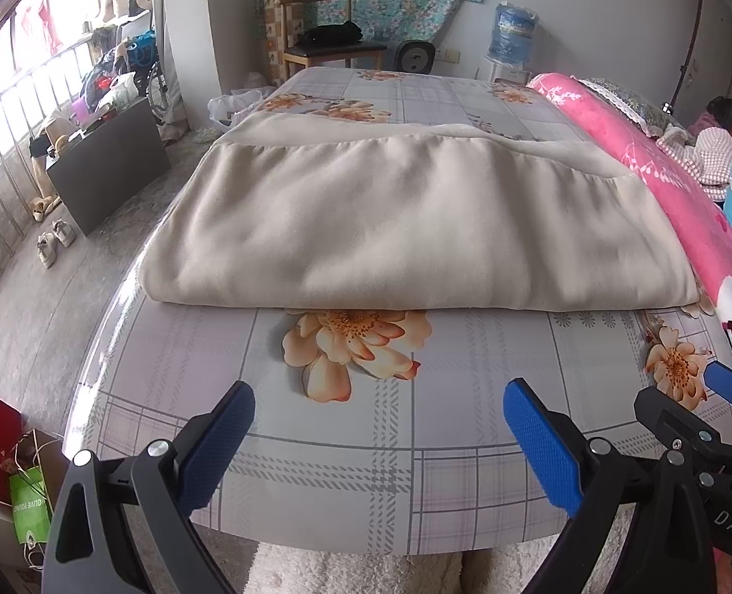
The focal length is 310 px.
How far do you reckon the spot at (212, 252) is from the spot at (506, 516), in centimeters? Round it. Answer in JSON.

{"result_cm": 24}

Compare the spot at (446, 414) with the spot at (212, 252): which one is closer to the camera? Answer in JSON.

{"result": "spot at (446, 414)"}

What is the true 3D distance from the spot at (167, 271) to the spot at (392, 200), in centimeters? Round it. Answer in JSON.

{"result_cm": 17}

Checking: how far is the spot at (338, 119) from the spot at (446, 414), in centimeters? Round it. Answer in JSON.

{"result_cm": 29}

